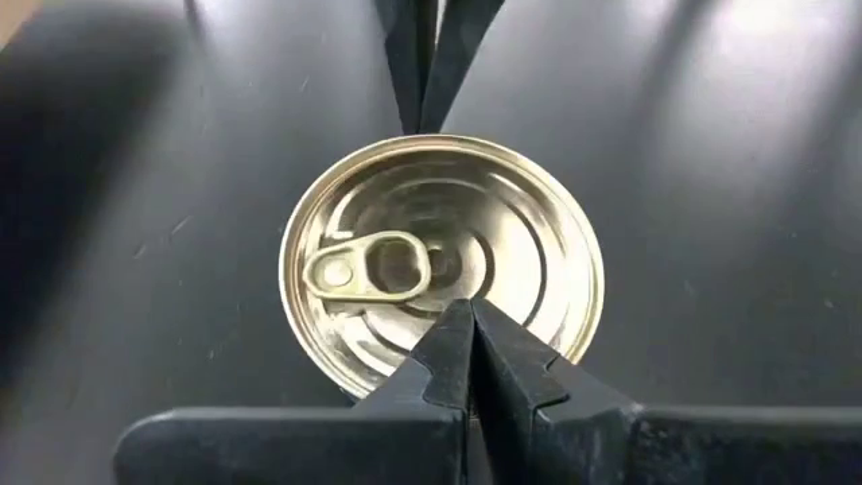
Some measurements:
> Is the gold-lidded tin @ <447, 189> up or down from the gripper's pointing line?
up
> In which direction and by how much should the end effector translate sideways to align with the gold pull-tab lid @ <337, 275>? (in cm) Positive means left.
3.5
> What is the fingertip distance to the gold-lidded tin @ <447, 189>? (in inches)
1.6
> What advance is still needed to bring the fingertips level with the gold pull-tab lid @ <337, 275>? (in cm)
0.9
